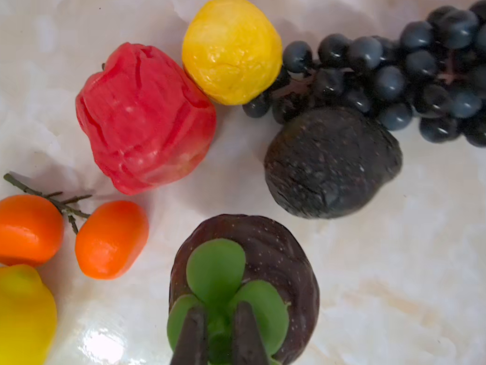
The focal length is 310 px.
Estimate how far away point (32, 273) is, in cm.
17.2
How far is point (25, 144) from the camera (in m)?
0.208
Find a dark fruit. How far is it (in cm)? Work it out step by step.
Location: (332, 155)
Edge pixels: (282, 207), (372, 120)
Apparent size = √((372 - 282)² + (207 - 120)²) = 125 px
True size ≈ 6.5 cm
Depth = focal length · true size / apparent size = 310 · 6.5 / 125 = 16.1 cm
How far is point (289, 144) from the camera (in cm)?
15.6
